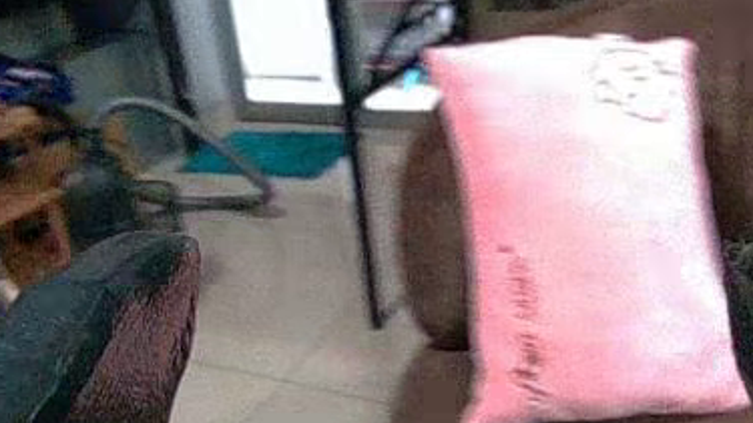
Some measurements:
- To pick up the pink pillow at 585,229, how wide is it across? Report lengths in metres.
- roughly 0.235 m
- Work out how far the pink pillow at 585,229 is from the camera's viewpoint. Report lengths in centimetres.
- roughly 73.9 cm
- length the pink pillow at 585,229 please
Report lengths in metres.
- roughly 0.368 m
